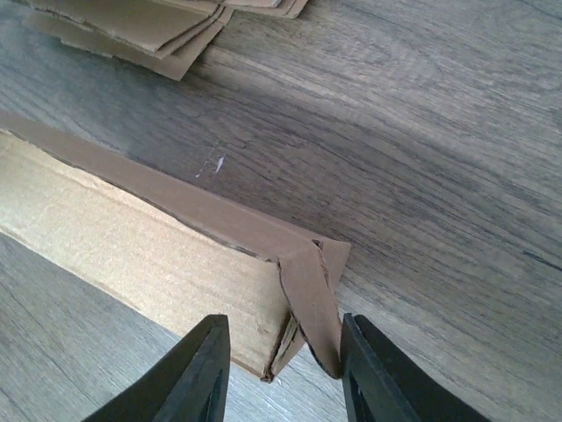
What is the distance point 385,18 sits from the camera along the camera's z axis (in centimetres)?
22.9

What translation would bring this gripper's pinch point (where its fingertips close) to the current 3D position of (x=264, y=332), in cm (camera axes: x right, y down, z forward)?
(-0.6, 0.6, 2.0)

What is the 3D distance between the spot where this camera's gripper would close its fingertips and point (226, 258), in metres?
0.037

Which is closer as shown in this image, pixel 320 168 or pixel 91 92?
pixel 320 168

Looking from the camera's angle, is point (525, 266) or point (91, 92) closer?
point (525, 266)

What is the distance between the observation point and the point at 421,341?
18.6cm

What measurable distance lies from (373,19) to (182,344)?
9.40 inches

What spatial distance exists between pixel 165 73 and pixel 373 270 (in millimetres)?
195

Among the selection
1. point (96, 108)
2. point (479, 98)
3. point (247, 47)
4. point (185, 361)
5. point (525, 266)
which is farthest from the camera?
point (96, 108)

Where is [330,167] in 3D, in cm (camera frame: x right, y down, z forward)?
(3.3, -2.8, 21.8)

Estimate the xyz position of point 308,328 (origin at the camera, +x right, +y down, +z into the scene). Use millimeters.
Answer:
(8, 34, 99)

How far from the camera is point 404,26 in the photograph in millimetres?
224

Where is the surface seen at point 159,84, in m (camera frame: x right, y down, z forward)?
(-0.093, -0.097, 0.264)

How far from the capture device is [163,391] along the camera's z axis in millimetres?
55

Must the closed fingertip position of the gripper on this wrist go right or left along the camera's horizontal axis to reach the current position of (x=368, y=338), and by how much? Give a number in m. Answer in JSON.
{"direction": "right", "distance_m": 0.018}

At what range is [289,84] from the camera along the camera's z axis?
9.30 inches

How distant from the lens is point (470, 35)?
0.696 ft

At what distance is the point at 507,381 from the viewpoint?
173mm

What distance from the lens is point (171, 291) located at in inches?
5.00

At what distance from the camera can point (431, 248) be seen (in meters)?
0.194

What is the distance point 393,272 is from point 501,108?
115 millimetres

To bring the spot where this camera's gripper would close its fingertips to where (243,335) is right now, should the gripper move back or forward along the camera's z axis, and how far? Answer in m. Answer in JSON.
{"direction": "forward", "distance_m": 0.022}

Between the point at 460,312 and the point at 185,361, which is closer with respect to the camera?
the point at 185,361

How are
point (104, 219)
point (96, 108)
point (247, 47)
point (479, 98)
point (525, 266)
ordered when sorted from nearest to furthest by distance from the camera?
point (104, 219) → point (525, 266) → point (479, 98) → point (247, 47) → point (96, 108)

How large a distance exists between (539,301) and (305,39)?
215mm

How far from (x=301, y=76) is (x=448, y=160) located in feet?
0.363
